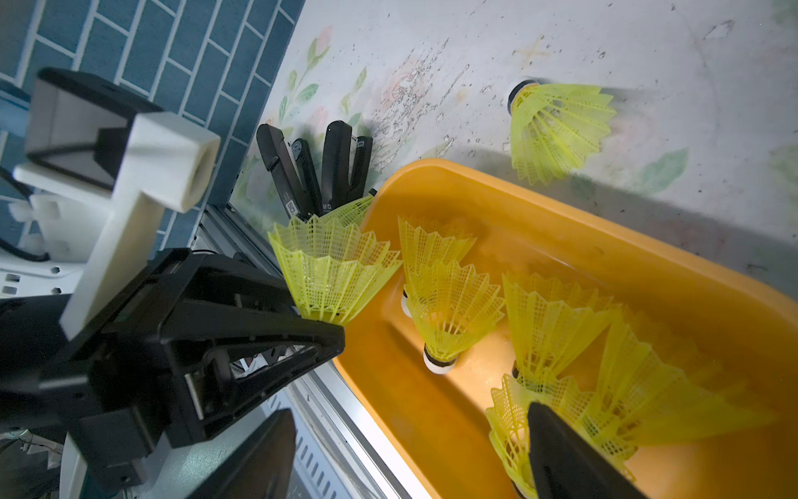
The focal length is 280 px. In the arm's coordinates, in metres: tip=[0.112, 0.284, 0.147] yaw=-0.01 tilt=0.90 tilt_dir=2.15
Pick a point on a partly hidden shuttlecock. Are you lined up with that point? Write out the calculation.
Partly hidden shuttlecock: at (561, 115)
Spot straight below the gripper: (511, 373)
Gap right in the image ≈ 0.053 m
Gap up in the image ≈ 0.171 m
Image right, in the arm's axes = (cos(yaw), sin(yaw)) = (cos(-0.01), sin(-0.01)) = (1.000, -0.010)
Image up, in the arm's axes = (-sin(yaw), cos(yaw)) = (0.010, 1.000)
Move = gap right × image right + gap up × image up = 0.053 × (1.000, -0.010) + 0.171 × (0.010, 1.000) = (0.055, 0.170) m
New position = tip + move = (0.112, 0.284) + (0.055, 0.170) = (0.167, 0.454) m
Length of the move = √(0.055² + 0.170²) = 0.179 m
Lined up (within 0.02 m)? 0.179 ≥ 0.02, so no
